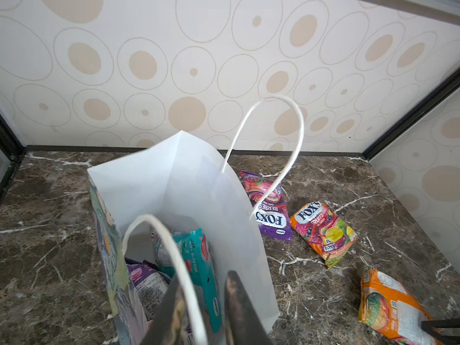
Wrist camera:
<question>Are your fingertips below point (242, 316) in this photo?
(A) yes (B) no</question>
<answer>B</answer>
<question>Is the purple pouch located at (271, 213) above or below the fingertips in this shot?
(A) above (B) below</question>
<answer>A</answer>
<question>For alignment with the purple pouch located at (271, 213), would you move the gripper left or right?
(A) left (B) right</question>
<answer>B</answer>
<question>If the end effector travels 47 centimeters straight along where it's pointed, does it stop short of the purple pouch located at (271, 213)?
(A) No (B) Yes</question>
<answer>A</answer>
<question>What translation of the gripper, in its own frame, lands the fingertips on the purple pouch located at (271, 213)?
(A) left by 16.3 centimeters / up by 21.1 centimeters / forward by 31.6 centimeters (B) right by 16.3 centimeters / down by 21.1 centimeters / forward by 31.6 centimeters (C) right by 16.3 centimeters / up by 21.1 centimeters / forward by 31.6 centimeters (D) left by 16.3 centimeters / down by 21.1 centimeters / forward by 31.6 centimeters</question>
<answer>B</answer>
